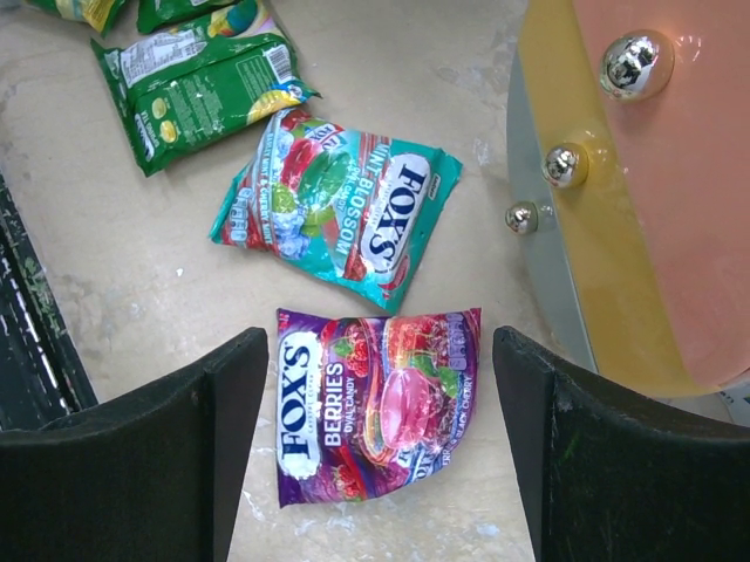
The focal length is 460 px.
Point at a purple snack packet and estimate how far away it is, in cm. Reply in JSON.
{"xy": [379, 391], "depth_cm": 30.2}
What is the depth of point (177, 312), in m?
0.356
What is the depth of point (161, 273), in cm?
36.3
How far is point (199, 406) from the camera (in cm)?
9.5
